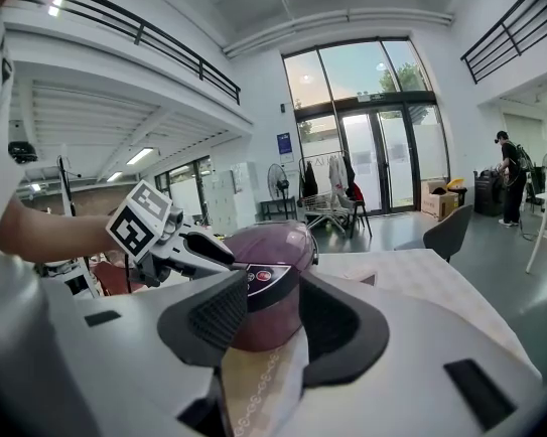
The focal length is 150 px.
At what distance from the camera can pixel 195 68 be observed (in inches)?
71.06

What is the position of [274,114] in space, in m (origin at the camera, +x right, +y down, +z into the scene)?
(0.019, -2.368, 2.991)

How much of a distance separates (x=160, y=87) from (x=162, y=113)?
1.993 ft

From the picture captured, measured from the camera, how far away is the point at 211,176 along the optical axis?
3.483 metres

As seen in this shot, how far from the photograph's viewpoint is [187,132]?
2936 millimetres

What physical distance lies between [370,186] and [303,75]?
3145 mm

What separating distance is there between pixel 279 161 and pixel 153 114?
8.583 ft

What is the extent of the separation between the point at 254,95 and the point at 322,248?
3.732m

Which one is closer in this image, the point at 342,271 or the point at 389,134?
the point at 342,271

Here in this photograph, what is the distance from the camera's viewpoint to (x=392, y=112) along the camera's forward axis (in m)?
2.354

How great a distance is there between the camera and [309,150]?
3205 millimetres

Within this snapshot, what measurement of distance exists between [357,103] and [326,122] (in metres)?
0.833

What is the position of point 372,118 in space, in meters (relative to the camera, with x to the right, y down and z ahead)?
(2.200, -2.153, 2.562)

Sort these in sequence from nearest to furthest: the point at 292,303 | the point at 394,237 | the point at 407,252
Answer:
the point at 292,303
the point at 407,252
the point at 394,237

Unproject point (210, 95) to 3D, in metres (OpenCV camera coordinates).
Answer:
(-1.039, -1.949, 1.870)

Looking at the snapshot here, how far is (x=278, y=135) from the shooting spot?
10.141ft

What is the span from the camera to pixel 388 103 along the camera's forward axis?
229.0 cm

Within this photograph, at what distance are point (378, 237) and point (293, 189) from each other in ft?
6.304

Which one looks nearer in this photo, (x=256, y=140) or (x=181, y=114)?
(x=181, y=114)

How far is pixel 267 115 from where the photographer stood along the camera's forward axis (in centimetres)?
303.9

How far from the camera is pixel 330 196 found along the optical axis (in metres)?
2.967

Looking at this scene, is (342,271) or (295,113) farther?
(295,113)

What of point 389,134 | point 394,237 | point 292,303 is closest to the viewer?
point 292,303
